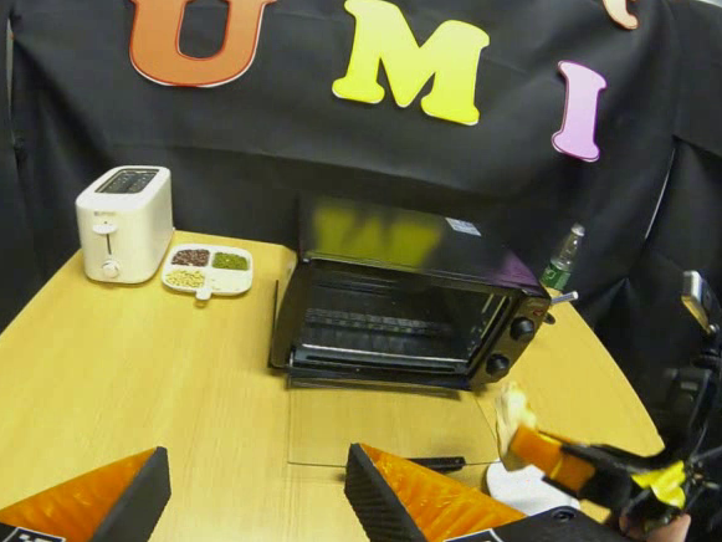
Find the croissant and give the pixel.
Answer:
[511,413]

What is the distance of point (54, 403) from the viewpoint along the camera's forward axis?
1.026 ft

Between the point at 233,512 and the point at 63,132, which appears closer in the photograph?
the point at 233,512

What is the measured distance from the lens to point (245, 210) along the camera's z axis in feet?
2.709

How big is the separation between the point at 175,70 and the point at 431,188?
62.0cm

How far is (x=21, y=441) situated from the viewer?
25.2cm

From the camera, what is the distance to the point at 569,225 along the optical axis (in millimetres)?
984

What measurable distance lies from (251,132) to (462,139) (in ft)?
1.530

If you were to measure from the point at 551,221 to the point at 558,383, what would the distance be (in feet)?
1.841

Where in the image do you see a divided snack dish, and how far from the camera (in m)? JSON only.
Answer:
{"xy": [210, 269], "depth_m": 0.610}

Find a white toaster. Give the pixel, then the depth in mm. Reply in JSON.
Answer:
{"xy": [123, 223], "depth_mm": 477}

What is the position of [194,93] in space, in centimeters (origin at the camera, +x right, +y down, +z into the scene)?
(-31.1, -41.3, 67.5)

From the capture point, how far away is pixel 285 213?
0.850 metres

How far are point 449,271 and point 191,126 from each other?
0.613m

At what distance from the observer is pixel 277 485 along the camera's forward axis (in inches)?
13.05

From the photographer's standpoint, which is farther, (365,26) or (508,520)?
(365,26)

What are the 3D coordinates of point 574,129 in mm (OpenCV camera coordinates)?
(564, -399, 845)

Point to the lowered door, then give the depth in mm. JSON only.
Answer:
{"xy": [390, 425], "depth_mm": 440}

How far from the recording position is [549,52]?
29.89 inches

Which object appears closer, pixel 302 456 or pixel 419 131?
pixel 302 456

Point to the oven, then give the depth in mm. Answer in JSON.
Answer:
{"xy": [409, 310], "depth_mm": 578}

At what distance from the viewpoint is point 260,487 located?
0.323m
